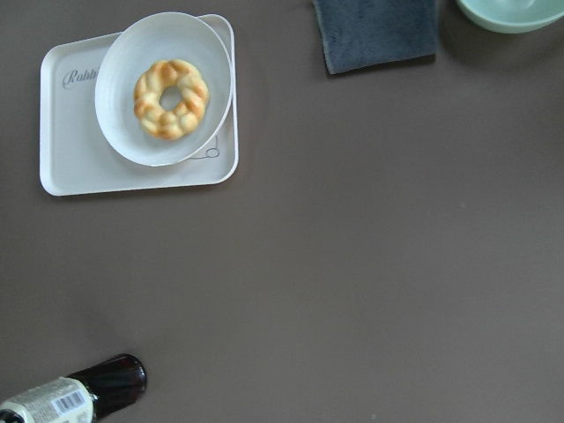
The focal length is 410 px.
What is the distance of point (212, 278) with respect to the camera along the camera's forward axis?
1.695ft

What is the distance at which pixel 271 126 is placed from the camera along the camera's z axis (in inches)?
19.94

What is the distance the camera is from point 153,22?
1.753 ft

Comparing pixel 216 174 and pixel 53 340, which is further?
pixel 53 340

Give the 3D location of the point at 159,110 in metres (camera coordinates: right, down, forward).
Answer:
(-0.158, -0.128, 0.523)

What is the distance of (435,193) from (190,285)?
31.8cm

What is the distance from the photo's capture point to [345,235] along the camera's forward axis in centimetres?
47.3

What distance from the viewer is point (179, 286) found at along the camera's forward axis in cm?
52.9

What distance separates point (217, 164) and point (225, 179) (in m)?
0.028

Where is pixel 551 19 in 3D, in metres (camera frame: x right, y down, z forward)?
(0.255, -0.181, 0.385)

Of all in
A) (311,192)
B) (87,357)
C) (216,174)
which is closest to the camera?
(311,192)

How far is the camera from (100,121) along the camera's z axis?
0.548 meters

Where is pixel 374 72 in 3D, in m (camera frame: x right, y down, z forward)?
(0.106, -0.161, 0.476)

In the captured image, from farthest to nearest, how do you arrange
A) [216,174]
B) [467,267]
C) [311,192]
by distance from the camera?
[216,174] → [311,192] → [467,267]

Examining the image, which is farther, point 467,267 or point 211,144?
point 211,144

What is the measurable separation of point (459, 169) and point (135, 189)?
40.6 centimetres

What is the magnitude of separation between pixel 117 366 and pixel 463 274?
426mm

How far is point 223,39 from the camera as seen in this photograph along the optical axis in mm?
526

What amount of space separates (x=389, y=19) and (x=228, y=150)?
246mm

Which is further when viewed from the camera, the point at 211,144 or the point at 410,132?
the point at 211,144

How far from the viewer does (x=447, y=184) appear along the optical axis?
1.462ft

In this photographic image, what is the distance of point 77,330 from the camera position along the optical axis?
1.869ft

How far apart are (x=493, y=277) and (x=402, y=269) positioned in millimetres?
92
